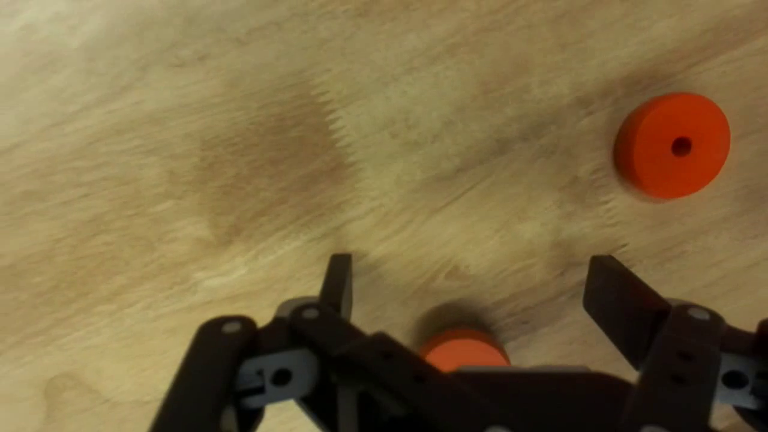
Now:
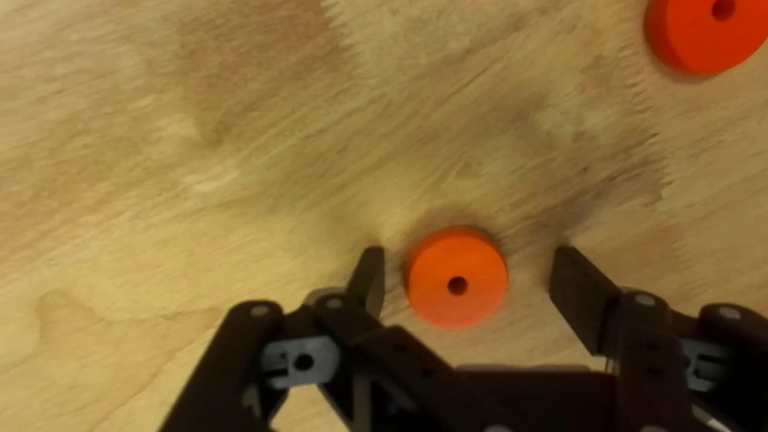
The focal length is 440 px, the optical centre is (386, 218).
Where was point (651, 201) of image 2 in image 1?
hidden
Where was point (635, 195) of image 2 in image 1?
hidden
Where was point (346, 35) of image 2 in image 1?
[350, 153]
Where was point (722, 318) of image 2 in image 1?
on the gripper
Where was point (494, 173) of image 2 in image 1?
[480, 275]
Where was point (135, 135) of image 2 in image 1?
[152, 235]
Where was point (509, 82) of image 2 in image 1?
[494, 197]
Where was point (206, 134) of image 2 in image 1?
[218, 235]
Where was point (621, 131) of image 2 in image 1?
[595, 241]
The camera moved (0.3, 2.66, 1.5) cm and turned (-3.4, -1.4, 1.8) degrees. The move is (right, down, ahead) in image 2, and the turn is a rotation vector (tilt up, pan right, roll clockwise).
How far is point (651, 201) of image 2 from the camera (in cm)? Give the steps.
Match in image 1: hidden, so can't triangulate
Depth by eye ≈ 16.1 cm
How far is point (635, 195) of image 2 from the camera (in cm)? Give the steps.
Match in image 1: hidden, so can't triangulate
Depth by eye ≈ 16.0 cm
